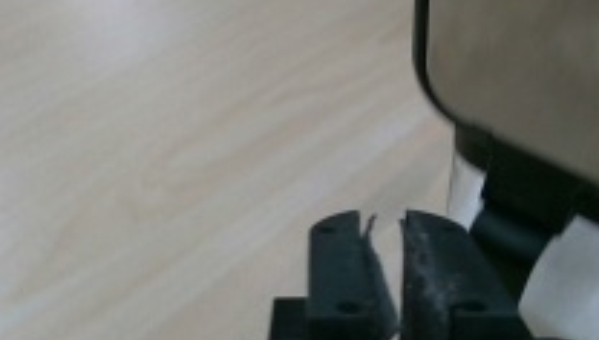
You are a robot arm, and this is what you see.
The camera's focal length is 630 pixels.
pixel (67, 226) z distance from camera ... 27.0 cm
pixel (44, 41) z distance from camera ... 39.5 cm
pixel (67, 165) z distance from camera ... 30.2 cm
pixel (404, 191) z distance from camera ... 27.5 cm
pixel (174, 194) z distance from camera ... 28.2 cm
